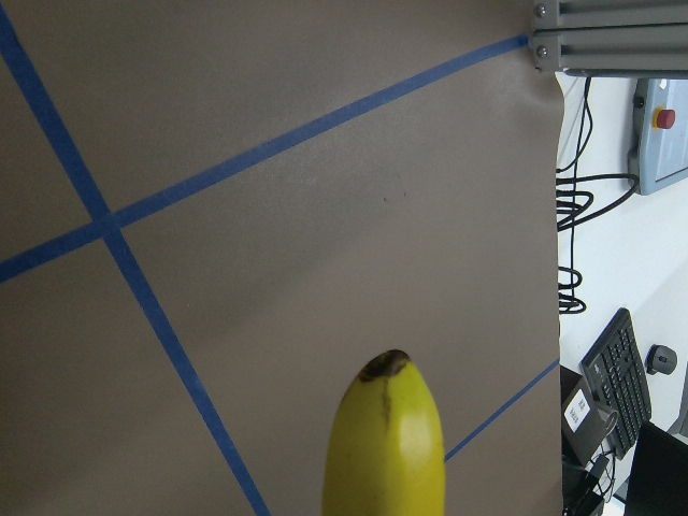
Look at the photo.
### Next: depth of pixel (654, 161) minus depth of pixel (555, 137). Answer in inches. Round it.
~12in

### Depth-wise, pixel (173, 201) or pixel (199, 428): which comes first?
pixel (173, 201)

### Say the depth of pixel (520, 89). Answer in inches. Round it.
~17in

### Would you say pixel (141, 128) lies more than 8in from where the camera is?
yes

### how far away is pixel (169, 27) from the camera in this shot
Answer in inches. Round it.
~10in

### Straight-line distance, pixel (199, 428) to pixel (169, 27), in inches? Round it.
~10in

